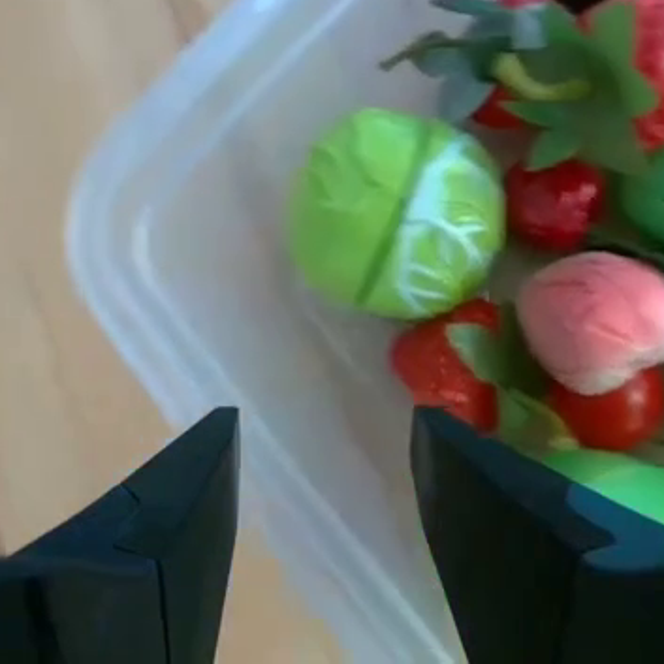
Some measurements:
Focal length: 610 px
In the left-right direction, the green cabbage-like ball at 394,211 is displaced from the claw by 1.6 centimetres to the right.
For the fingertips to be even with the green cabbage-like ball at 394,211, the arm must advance 3.6 centimetres.
